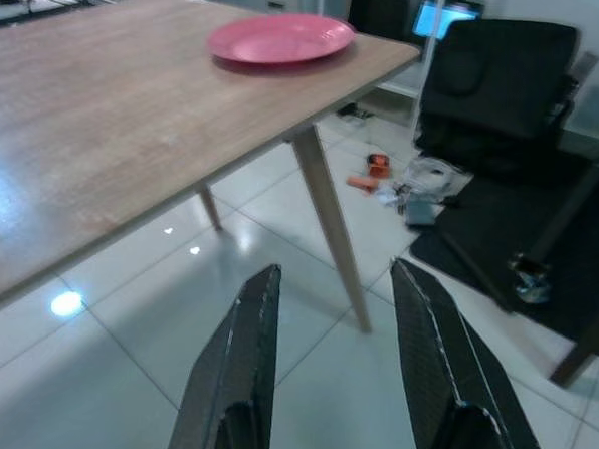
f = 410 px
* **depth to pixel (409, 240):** 1195 mm.
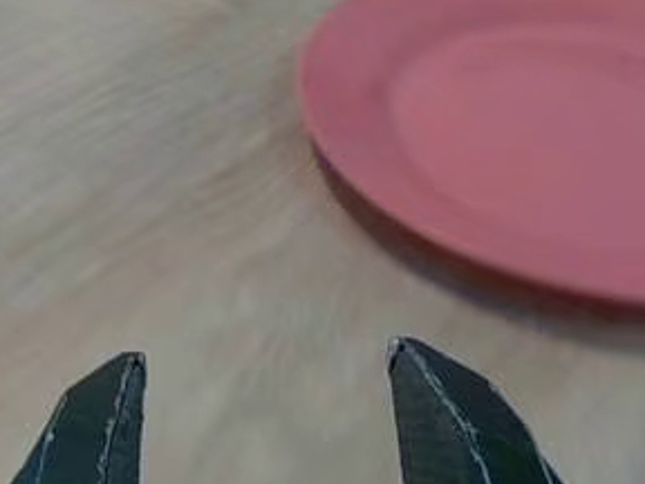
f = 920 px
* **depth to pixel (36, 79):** 362 mm.
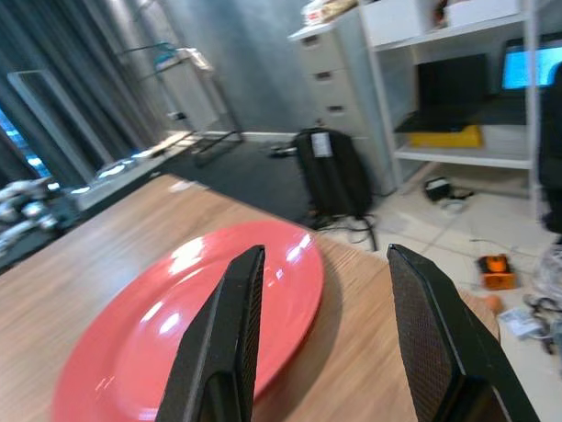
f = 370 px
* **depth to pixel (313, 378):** 215 mm.
